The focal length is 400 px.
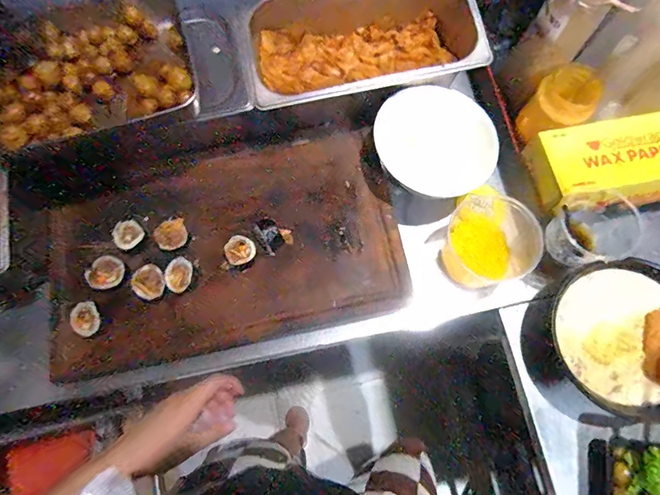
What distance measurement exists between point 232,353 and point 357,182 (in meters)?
0.309

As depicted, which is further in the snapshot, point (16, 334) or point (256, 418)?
point (256, 418)

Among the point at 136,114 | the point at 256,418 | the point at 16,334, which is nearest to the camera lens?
the point at 136,114

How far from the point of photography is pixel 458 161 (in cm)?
56.1

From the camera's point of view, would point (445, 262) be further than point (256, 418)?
No

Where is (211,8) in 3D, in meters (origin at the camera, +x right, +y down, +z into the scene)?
(-0.163, -0.330, 0.552)

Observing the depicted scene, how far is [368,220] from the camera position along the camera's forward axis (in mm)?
590

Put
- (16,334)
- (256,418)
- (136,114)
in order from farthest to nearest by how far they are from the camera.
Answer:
(256,418) > (16,334) > (136,114)

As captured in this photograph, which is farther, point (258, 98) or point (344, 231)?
point (344, 231)

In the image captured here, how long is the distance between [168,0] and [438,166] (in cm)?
42.5

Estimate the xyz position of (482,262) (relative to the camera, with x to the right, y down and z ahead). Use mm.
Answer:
(218, 21, 570)

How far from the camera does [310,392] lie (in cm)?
124.7

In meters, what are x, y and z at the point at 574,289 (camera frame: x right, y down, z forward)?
(0.323, 0.056, 0.528)

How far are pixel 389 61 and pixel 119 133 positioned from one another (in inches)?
16.09

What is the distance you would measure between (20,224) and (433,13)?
67.4 cm

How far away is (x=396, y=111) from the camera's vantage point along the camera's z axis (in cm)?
55.5

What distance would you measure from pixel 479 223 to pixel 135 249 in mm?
490

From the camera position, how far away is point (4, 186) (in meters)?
0.487

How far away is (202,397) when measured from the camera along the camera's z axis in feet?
1.419

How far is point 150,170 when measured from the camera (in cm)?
56.7

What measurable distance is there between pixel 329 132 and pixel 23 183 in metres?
0.410

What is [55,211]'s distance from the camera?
54.1cm

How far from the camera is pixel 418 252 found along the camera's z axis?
24.07 inches
